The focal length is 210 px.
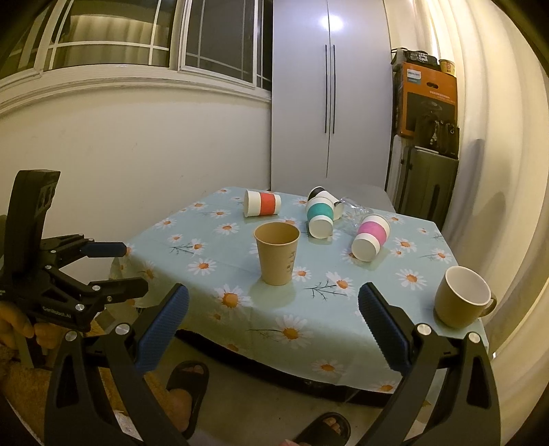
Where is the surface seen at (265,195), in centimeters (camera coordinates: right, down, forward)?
(-1.6, -8.7, 55.4)

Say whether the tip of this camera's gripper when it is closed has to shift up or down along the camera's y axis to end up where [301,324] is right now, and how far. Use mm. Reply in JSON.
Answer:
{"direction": "down", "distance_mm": 96}

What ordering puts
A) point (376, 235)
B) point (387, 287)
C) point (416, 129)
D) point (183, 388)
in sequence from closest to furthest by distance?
point (387, 287)
point (376, 235)
point (183, 388)
point (416, 129)

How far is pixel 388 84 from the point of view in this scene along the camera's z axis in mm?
1135

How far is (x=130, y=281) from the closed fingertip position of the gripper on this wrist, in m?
0.12

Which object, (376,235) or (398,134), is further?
(398,134)

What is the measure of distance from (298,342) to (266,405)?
1.260 ft

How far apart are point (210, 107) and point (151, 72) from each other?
448 mm

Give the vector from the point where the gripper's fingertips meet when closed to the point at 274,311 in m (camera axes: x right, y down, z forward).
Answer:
(0.003, 0.083, 0.156)

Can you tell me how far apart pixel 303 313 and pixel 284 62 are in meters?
1.84

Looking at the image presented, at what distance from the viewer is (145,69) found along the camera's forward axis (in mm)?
539

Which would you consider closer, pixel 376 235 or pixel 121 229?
pixel 376 235

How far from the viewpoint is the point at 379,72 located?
1114 millimetres

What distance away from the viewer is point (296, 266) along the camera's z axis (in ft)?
1.25

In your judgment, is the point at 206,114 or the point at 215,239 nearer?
the point at 215,239

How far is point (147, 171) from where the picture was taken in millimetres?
753

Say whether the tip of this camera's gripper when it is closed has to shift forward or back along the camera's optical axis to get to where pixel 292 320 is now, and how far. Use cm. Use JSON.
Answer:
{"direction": "forward", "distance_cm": 14.2}

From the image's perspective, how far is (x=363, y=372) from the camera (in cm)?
24.3

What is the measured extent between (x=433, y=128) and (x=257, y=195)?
1.11 meters

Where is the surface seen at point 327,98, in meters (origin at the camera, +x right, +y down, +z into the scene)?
(0.436, -1.011, 1.384)

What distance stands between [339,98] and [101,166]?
1.59 metres

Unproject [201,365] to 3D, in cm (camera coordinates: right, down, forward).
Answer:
(-21.8, 43.0, 53.0)

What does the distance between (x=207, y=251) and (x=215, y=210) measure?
0.733ft

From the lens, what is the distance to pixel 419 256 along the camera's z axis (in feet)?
1.29

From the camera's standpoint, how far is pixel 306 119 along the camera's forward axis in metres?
1.53

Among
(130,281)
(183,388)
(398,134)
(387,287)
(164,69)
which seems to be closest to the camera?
(130,281)

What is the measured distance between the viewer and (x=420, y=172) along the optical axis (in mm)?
943
